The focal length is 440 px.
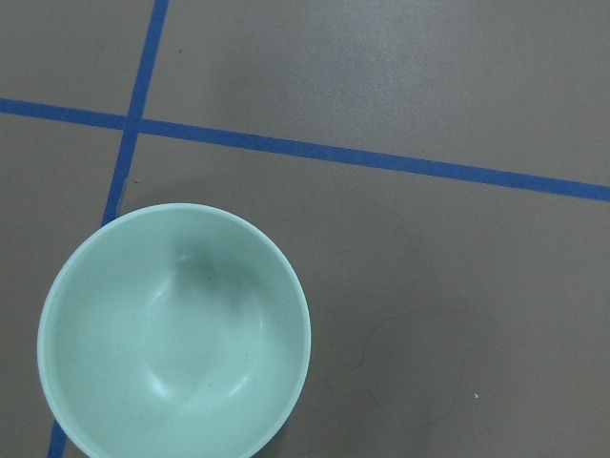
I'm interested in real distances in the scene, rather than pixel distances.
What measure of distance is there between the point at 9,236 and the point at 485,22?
0.349 m

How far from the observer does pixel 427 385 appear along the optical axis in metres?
0.268

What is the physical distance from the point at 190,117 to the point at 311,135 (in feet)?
0.269

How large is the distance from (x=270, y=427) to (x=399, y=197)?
0.157 meters

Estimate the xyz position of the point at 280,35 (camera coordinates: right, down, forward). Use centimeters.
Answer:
(-1.7, -13.2, 30.2)

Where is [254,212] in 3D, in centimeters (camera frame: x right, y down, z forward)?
(-3.3, -1.0, 28.5)

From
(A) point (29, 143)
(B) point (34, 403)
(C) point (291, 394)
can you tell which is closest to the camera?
(C) point (291, 394)

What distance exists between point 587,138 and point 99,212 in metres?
0.324

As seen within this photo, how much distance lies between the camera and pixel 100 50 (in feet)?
0.990

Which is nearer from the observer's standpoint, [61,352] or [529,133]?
[61,352]

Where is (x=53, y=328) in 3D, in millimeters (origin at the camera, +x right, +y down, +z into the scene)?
(-130, 52, 227)

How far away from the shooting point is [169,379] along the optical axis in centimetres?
26.4

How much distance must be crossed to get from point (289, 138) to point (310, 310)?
0.370ft

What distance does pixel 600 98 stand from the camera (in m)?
0.293

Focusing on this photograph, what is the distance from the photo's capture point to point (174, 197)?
0.286m

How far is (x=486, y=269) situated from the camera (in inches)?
10.95

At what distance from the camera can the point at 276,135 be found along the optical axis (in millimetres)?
292

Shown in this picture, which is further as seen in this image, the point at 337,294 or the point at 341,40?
the point at 341,40

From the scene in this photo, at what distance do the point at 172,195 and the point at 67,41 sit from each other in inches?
5.28

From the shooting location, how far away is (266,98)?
0.969ft

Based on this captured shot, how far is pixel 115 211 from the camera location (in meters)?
0.286

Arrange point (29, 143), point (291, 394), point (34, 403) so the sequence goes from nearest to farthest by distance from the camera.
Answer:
point (291, 394), point (34, 403), point (29, 143)

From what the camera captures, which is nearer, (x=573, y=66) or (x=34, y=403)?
(x=34, y=403)
